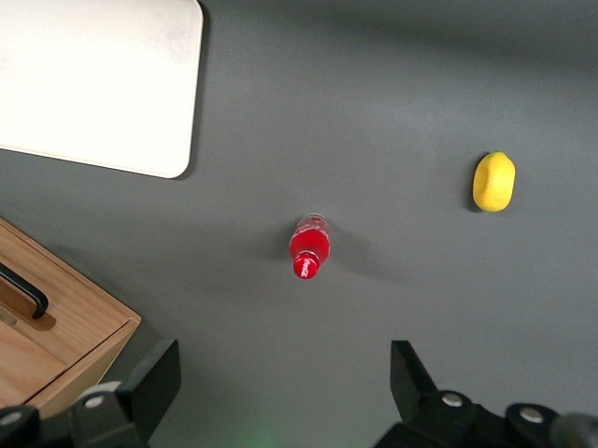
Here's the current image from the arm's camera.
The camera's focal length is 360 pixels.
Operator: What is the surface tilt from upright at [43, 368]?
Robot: 3°.
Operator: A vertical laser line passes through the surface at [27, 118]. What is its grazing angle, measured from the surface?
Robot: 90°.
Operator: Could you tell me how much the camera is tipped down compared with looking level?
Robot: 77°.
